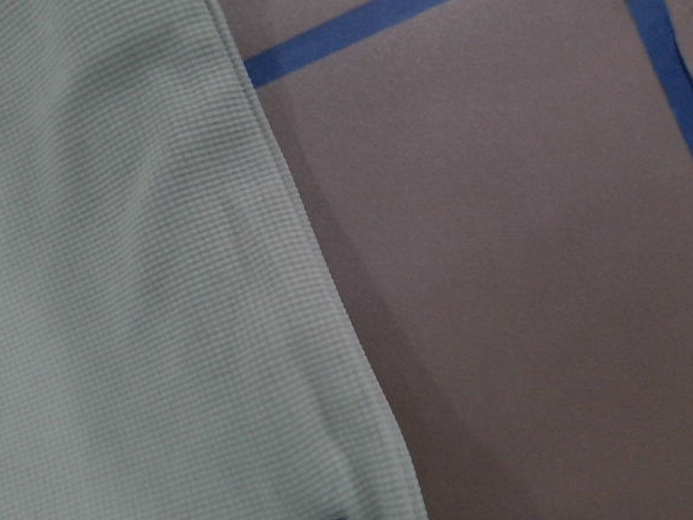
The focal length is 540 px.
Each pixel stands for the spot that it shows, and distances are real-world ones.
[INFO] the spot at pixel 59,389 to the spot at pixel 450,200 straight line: 138 mm
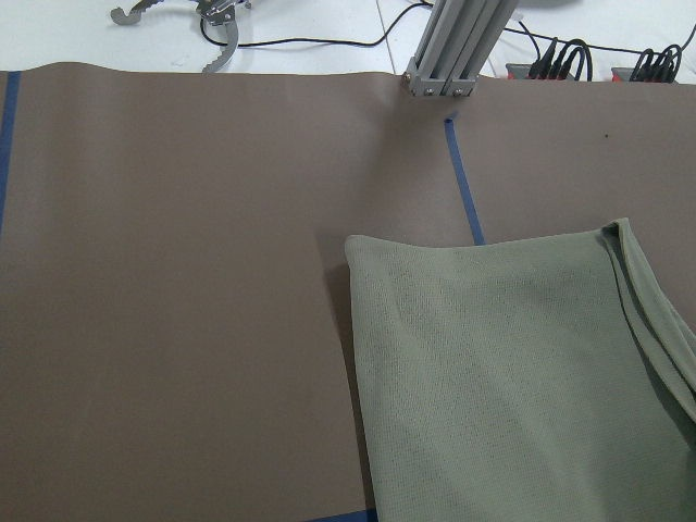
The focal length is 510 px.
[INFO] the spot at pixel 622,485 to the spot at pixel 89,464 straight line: 388 mm
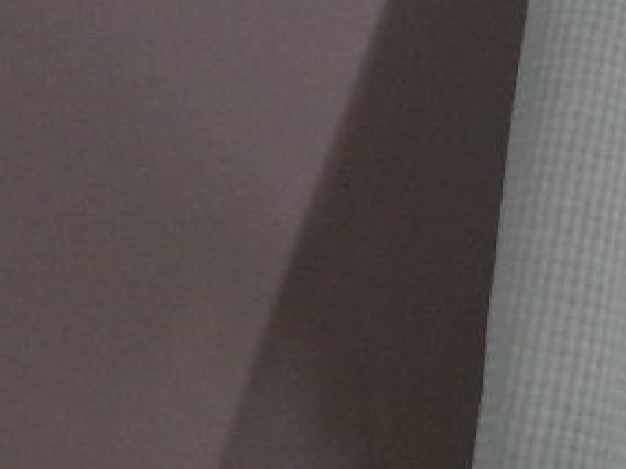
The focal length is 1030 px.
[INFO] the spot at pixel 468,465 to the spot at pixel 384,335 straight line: 32 mm
